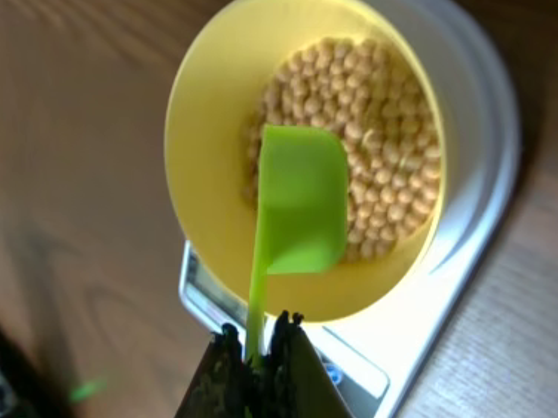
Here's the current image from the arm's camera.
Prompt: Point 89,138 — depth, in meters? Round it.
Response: about 0.39 meters

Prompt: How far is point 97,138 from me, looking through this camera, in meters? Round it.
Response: about 0.38 meters

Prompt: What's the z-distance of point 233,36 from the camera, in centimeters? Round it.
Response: about 18 centimeters

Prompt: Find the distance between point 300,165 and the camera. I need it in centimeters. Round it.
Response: about 12 centimeters

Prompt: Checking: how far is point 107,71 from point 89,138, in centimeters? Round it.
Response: about 6 centimeters

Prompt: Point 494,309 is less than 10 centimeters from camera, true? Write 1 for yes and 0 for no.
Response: 0

